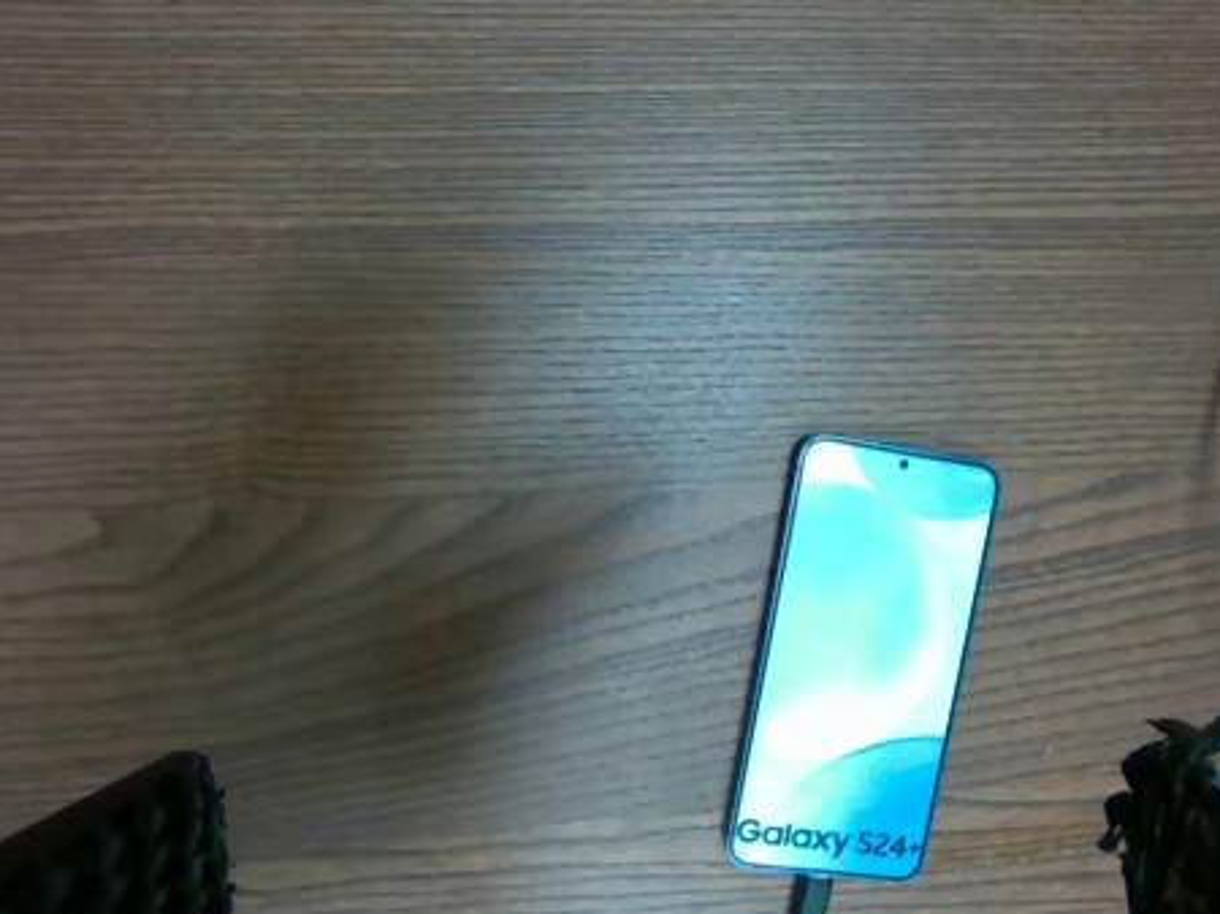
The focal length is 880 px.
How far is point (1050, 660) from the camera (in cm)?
33.4
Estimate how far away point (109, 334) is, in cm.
27.8
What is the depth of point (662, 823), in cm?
32.0
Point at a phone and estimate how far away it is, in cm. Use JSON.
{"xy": [893, 505], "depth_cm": 31.0}
